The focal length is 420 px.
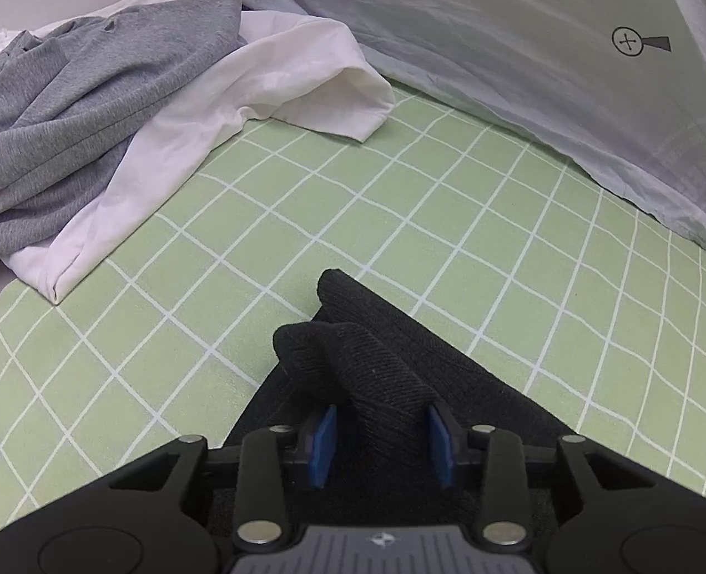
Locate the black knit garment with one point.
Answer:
(376, 376)

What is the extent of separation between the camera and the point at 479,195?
282 millimetres

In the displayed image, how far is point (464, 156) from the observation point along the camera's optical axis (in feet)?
1.01

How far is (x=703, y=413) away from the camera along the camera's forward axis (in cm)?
19.4

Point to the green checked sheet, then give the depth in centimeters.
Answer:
[326,220], 26.2 centimeters

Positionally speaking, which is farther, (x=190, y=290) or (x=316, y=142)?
(x=316, y=142)

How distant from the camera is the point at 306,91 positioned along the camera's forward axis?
0.29 meters

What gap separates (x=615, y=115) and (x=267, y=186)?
0.30m

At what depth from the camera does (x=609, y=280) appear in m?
0.25

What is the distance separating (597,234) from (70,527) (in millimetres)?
331

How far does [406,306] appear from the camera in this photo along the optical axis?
0.755 ft

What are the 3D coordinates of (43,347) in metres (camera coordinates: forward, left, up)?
(0.205, 0.195, -0.033)

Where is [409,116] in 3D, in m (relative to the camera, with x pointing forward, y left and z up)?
(0.329, -0.046, 0.145)

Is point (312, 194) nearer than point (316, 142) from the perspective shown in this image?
Yes

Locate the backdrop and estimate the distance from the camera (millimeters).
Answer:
(549,21), 263 millimeters

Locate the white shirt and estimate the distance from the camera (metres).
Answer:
(283, 71), 0.297 metres

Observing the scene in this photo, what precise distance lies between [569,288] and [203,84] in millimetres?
297

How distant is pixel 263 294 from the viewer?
231 mm

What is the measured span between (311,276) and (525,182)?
18.3 centimetres

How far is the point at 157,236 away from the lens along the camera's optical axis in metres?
0.25

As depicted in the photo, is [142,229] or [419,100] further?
[419,100]
